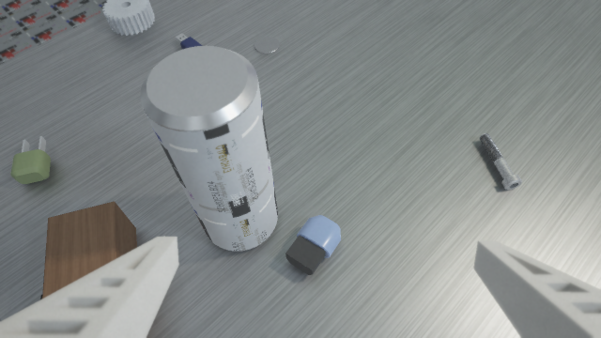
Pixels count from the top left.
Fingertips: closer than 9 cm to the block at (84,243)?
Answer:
no
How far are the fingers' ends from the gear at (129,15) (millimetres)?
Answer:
379
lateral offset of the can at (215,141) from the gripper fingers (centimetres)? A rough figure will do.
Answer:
left 4
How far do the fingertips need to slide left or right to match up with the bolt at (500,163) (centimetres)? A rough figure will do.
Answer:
right 14
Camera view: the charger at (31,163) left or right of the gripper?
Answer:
left
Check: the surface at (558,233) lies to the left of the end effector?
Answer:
no
